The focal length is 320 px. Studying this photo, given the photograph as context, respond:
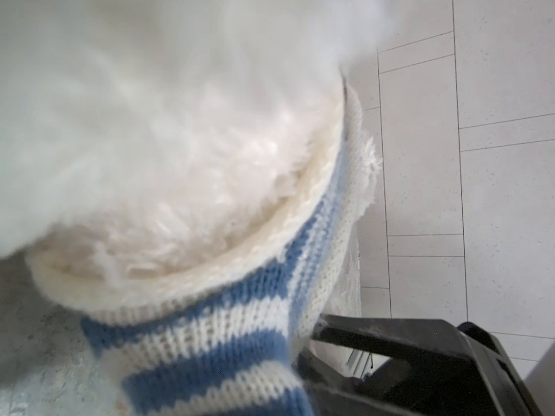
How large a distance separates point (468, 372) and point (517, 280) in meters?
0.586

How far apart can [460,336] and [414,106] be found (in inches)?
23.32

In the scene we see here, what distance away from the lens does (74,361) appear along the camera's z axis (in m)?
0.109

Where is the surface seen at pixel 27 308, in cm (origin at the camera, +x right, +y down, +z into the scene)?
(-8.3, 3.1, 9.5)

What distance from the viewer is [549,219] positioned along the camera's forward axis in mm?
601

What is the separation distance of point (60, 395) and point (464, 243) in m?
0.674

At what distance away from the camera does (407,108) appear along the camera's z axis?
2.184ft

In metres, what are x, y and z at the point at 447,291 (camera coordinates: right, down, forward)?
(0.306, 0.146, 0.655)

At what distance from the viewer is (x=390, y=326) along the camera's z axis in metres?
0.137

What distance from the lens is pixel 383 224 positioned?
68.8cm

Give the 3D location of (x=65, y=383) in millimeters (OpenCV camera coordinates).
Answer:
(-77, 60, 105)

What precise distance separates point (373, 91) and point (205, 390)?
69.6cm

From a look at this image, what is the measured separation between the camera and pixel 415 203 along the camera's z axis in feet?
2.188

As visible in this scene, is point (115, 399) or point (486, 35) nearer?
point (115, 399)

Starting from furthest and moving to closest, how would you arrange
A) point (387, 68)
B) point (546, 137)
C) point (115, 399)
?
1. point (387, 68)
2. point (546, 137)
3. point (115, 399)

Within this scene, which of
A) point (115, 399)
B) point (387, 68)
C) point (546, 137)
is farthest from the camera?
point (387, 68)

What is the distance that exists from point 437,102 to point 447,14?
0.462 feet

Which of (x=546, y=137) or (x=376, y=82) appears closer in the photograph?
(x=546, y=137)

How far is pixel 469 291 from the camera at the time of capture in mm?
643

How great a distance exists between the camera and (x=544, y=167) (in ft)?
1.971

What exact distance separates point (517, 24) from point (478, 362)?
25.69 inches

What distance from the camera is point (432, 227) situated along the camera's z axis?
0.659 metres

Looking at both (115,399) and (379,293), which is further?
(379,293)
